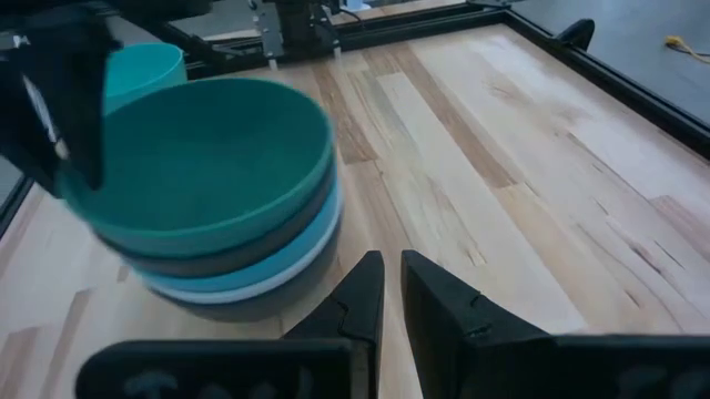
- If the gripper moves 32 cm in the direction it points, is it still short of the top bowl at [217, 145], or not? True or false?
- false
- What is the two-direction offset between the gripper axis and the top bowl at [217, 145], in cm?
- left by 11.2 cm, up by 0.1 cm
